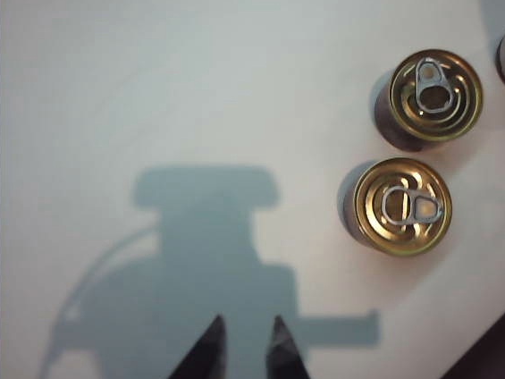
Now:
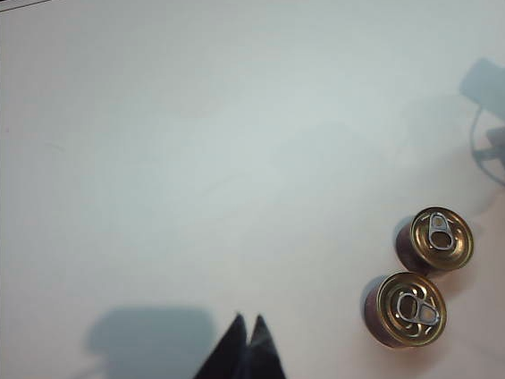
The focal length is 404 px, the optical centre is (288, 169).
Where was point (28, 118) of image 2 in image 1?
out of view
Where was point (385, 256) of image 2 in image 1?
[363, 136]
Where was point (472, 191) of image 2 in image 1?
[475, 10]
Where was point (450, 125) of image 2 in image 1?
out of view
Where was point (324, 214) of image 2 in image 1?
[270, 99]
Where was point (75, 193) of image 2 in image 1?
out of view
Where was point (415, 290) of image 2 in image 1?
[404, 180]
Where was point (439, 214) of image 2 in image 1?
[428, 59]
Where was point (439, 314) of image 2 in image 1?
[441, 204]
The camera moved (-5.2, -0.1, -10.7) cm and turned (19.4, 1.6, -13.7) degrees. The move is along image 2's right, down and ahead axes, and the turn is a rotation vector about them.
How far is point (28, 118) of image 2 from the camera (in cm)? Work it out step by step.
In image 1: out of view, so can't triangulate
Depth ≈ 37.7 cm
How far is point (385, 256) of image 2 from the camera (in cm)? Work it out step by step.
In image 1: (363, 136)
Lens distortion: small
With the camera's turn undone = (363, 136) rotated by (-19.4, -1.6, 13.7) degrees = (343, 292)
Disparity in x = 343 − 385 = -42 px
Pixels from centre = 343 − 288 = 55 px
Depth = (focal length × move right − pixels from centre × move ahead) ÷ disparity = (404 × (-5.2) − 55 × (-10.7)) ÷ (-42) = (-2100.8 − (-588.5)) ÷ (-42) = -1512.3 ÷ (-42) = 36.0 cm
